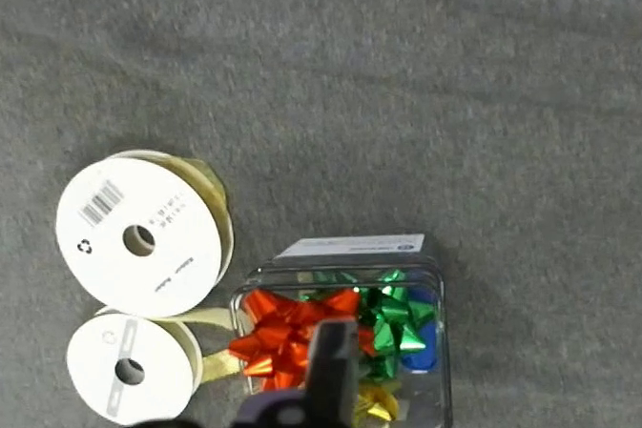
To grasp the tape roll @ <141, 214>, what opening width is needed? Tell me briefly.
About 10 cm.
